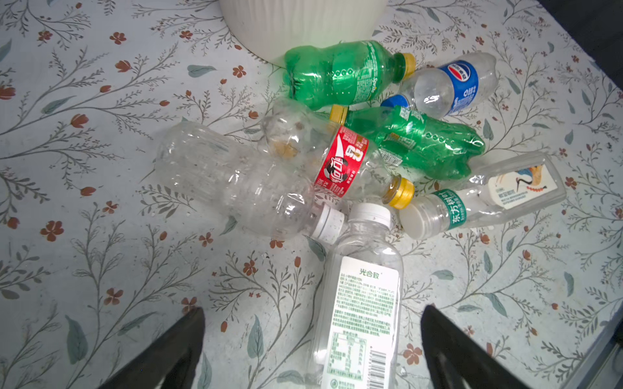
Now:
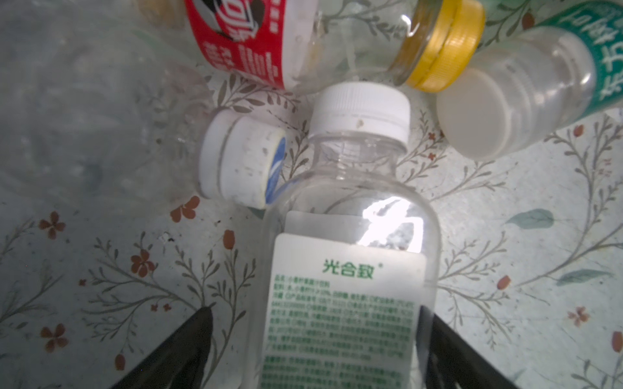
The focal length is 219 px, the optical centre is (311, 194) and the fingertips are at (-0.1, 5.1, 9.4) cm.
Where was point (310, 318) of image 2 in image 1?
[353, 294]
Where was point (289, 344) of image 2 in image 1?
[344, 305]
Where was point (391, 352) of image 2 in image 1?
[385, 313]
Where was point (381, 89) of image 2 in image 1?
[380, 207]
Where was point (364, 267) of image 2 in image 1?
[375, 273]
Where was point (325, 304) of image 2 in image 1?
[359, 288]
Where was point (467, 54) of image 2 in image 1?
[409, 198]
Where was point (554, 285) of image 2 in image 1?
[456, 311]
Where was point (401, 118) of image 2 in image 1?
[387, 218]
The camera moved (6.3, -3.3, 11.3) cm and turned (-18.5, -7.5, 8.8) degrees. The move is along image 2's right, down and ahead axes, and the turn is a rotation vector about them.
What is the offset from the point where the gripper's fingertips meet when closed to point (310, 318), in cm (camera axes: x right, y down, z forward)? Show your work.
Match in image 1: (353, 294)
Lens distortion: small, but non-square pixels can throw off triangulation
Estimated depth ≈ 7.6 cm
Right of the camera ≈ 0.0 cm
Down from the camera ≈ 4.0 cm
Offset = (right, down, depth) − fingertips = (0.0, 4.0, 7.6) − (-0.1, 5.1, 9.4) = (0.1, -1.1, -1.8) cm
Between the fingers? maybe
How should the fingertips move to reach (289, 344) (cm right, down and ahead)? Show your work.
Match in image 1: (344, 305)
Lens distortion: small
Without the rotation = (344, 305) rotated by (18.5, 7.5, -8.8) degrees = (380, 221)
Parallax in y = 221 − 344 = -123 px
Pixels from centre = 221 − 194 = 27 px
Depth = (focal length × move down − pixels from centre × move ahead) ÷ parallax = (219 × (-3.3) − 27 × 11.3) ÷ (-123) = (-722.7 − 305.1) ÷ (-123) = -1027.8 ÷ (-123) = 8.4 cm
Right of the camera ≈ -0.9 cm
Down from the camera ≈ 5.4 cm
Offset = (right, down, depth) − fingertips = (-0.9, 5.4, 8.4) − (-0.1, 5.1, 9.4) = (-0.8, 0.3, -1.0) cm
Between the fingers? yes
